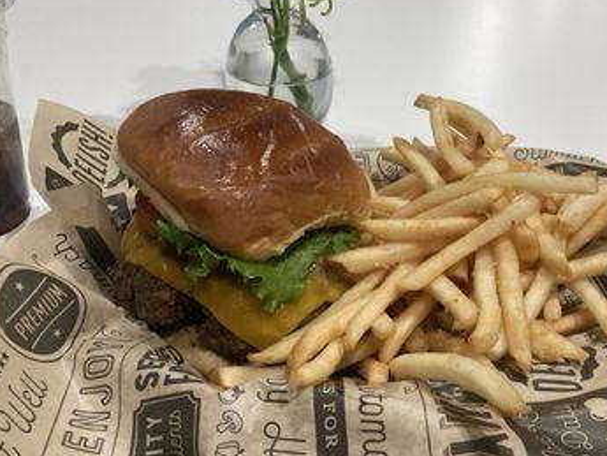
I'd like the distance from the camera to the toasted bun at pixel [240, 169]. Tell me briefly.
Looks like 54.6 centimetres.
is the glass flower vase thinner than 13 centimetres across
Yes
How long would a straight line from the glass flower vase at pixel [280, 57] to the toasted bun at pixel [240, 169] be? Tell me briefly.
It's about 13.8 centimetres.
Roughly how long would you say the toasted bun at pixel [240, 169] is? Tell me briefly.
About 11.1 centimetres.
